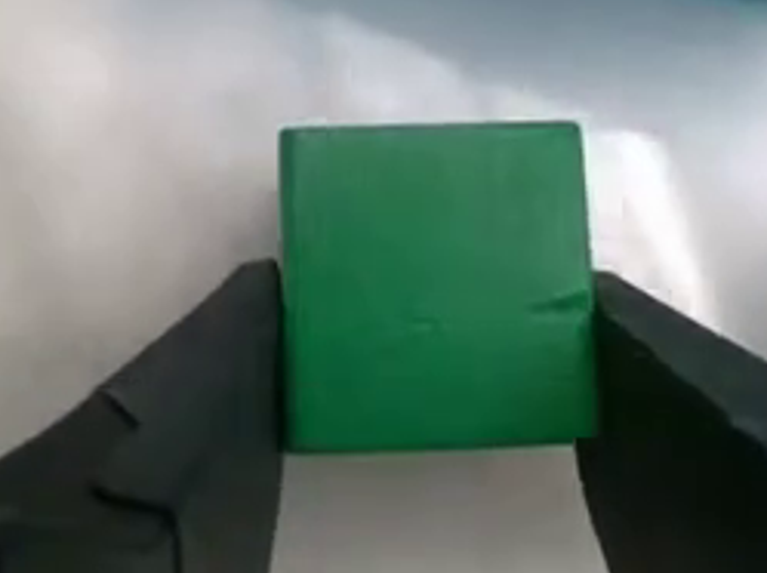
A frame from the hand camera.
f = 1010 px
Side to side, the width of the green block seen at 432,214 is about 0.029 m.
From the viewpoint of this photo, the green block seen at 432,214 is 0.095 m away.
